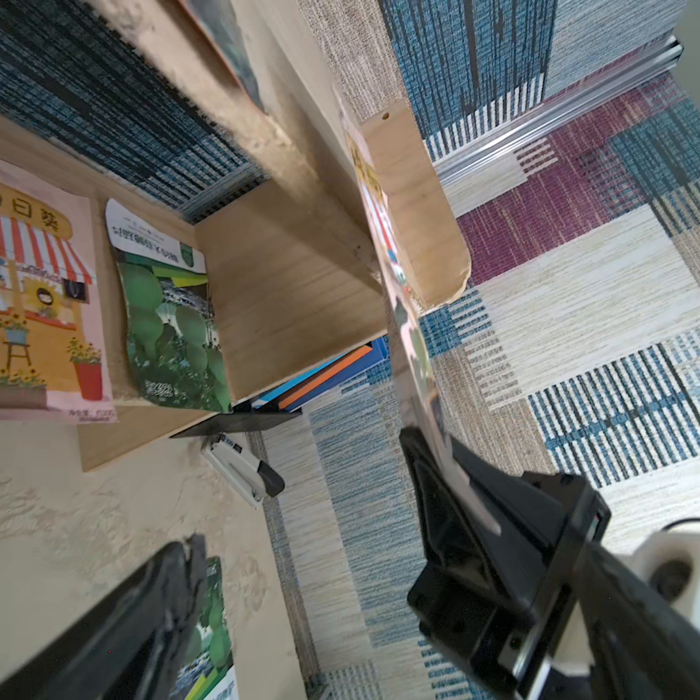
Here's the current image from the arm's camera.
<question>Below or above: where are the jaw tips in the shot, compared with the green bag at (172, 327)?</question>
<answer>below</answer>
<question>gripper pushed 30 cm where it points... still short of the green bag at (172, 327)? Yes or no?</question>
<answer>no</answer>
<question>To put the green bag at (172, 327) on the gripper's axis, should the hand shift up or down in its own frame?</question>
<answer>down</answer>
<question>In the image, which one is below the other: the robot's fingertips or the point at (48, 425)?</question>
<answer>the robot's fingertips</answer>
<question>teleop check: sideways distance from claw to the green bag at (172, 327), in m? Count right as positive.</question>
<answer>-0.189</answer>
